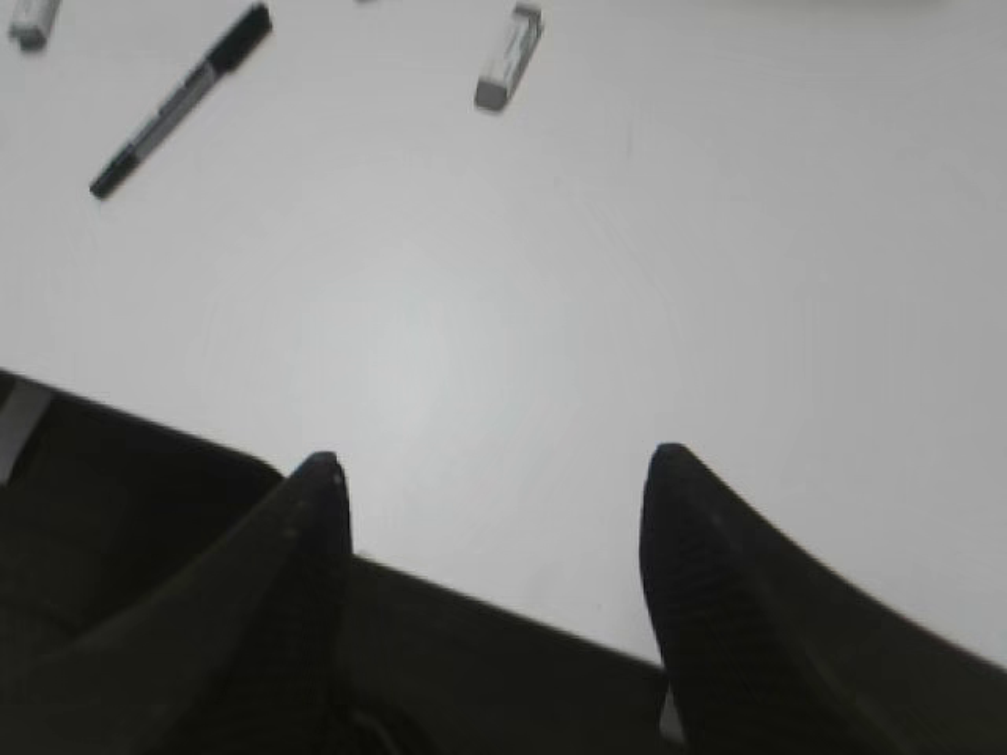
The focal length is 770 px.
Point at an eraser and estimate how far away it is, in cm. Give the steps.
Location: (507, 54)
Opposite edges: (494, 50), (528, 67)
Apparent span = sqrt((528 - 494)^2 + (67 - 50)^2) = 38 px
True span: about 2.0 cm
Distance = focal length * true span / apparent span = 770 * 2.0 / 38 = 40.5 cm
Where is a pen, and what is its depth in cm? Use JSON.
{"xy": [181, 98], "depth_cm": 41.1}
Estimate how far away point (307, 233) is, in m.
0.387
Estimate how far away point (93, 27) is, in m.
0.439
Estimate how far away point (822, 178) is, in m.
0.390
